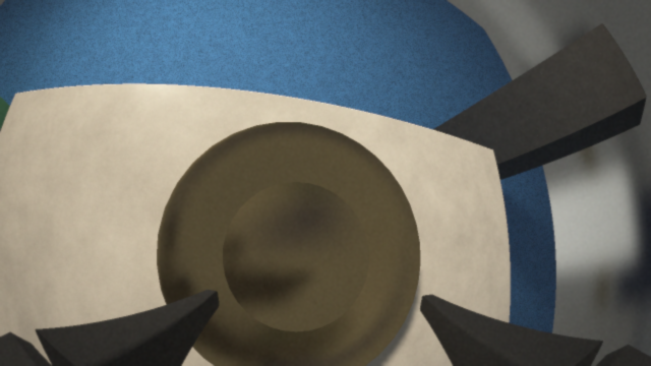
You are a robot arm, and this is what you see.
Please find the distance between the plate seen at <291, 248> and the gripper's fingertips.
Around 8.1 centimeters, I'd say.
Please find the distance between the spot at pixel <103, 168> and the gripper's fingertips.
Around 20.0 centimeters, I'd say.
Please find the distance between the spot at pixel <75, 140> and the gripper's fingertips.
Around 24.7 centimeters, I'd say.
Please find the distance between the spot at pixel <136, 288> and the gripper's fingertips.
Around 14.4 centimeters, I'd say.
